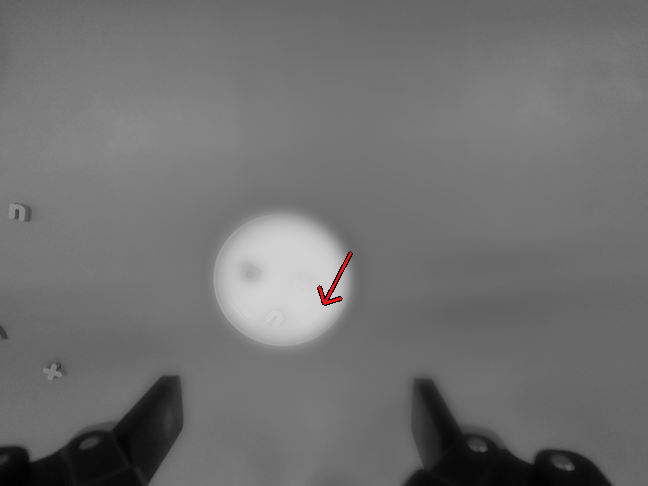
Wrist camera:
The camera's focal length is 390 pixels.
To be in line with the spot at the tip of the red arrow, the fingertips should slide 1.2cm right.
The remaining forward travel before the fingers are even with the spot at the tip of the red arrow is 42.0cm.
